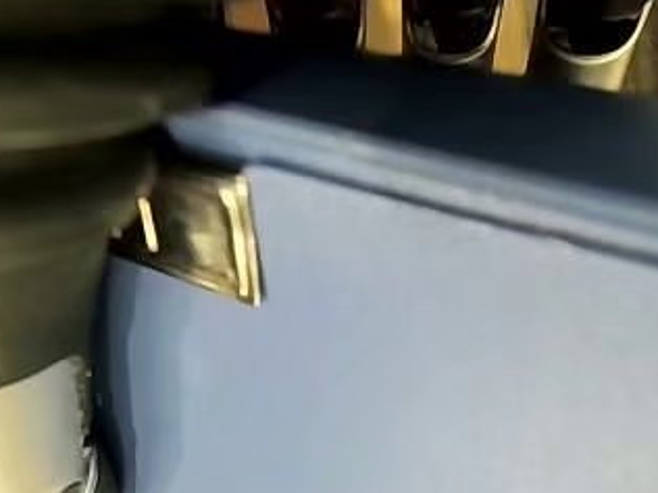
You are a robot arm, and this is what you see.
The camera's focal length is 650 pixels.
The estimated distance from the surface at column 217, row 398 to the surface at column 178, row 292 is fourteen millimetres.
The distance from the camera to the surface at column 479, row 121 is forty-nine millimetres.
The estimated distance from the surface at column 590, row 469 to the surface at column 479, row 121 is thirty-one millimetres.
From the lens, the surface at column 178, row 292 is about seventy-two millimetres away.
